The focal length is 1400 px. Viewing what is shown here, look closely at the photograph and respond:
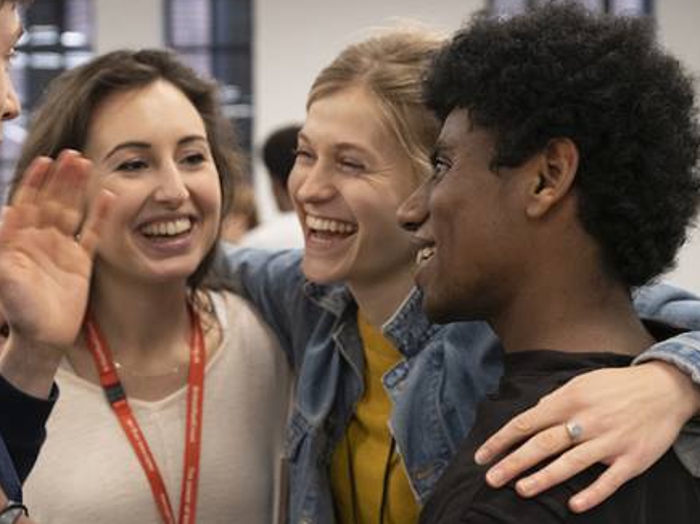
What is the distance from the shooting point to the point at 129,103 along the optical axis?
2232 millimetres

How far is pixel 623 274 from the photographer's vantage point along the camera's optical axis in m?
1.50

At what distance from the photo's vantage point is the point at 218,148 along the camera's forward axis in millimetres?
2386

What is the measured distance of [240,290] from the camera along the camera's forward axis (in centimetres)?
241

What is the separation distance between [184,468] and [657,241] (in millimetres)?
922

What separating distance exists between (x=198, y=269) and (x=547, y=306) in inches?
37.2

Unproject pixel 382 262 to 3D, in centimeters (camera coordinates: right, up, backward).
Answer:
(5, 0, -207)

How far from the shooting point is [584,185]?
1.46 metres

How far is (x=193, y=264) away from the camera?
87.3 inches

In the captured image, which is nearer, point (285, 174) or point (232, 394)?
point (232, 394)

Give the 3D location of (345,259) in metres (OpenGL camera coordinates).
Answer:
(-0.01, 0.00, -2.05)

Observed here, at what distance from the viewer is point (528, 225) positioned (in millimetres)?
1471

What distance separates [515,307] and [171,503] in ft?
2.68

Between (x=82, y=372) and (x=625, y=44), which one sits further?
(x=82, y=372)

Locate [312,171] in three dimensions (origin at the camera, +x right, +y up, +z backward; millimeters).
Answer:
(-56, 137, -2108)

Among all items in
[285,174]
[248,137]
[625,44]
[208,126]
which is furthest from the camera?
[248,137]

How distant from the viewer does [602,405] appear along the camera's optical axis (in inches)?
54.3

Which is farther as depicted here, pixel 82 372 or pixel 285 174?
pixel 285 174

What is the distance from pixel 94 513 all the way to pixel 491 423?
2.80 ft

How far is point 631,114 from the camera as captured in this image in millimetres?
1464

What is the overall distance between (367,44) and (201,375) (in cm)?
57

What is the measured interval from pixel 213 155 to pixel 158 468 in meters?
0.56

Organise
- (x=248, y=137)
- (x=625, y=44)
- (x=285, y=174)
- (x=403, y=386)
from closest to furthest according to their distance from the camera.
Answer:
(x=625, y=44), (x=403, y=386), (x=285, y=174), (x=248, y=137)
